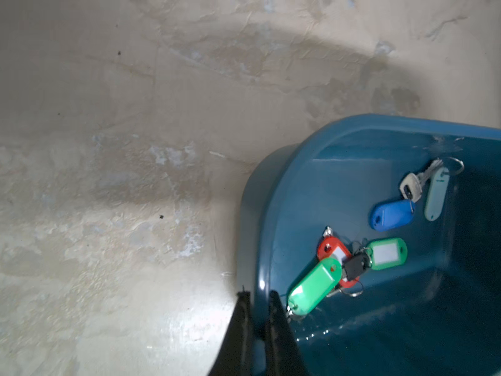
Input: Check this for me: is the green tag at pixel <323, 278> narrower than 10 mm? (yes/no)
Output: No
Input: If the robot picked up the green tag at pixel <323, 278> and carried it over to the blue tag at pixel <392, 214>, would it move up or down in the image?
Output: Up
Input: Assuming the camera doesn't move, which way should the blue tag at pixel <392, 214> be pushed sideways so it sits in the horizontal centre of the image?
Output: Left
Input: Considering the gripper fingers open to 10 mm, is the blue tag at pixel <392, 214> too wide to fit between them? (yes/no)
Output: Yes
